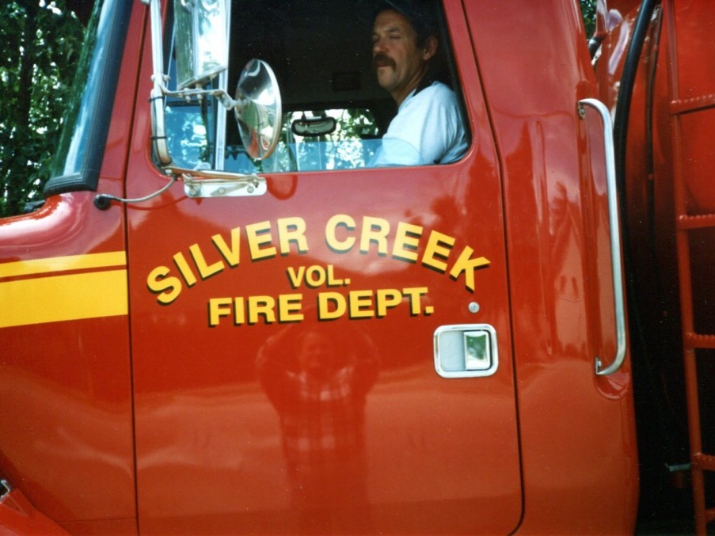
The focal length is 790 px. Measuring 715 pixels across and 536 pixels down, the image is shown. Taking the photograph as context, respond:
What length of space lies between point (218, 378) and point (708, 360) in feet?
4.82

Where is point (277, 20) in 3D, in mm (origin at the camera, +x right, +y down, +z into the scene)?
(-245, -758, 2420)

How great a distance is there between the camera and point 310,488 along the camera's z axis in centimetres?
200

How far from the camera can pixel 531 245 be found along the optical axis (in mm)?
2049

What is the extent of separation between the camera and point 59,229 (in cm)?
200

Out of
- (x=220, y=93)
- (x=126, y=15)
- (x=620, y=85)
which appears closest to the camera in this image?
(x=220, y=93)

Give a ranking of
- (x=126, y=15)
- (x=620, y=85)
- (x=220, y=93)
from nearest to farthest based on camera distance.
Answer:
(x=220, y=93), (x=126, y=15), (x=620, y=85)

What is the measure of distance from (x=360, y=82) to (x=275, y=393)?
3.41 feet

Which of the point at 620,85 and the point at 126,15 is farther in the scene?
the point at 620,85

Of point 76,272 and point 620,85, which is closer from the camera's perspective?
point 76,272

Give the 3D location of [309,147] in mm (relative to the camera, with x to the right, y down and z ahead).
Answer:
(-136, -345, 2262)

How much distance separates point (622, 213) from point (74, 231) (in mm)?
1589

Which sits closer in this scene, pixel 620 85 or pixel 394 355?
pixel 394 355

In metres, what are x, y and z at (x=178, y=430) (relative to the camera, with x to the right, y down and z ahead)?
(-0.45, 0.41, 1.99)

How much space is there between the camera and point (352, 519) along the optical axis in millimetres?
2014

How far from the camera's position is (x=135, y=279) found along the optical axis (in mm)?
1992

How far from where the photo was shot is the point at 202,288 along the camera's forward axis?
2.00m

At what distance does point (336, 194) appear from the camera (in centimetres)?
203

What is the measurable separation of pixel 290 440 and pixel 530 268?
759 mm

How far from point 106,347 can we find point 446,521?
97 cm

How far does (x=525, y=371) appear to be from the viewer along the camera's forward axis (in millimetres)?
2028

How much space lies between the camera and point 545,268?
6.72ft

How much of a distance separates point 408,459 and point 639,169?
48.9 inches
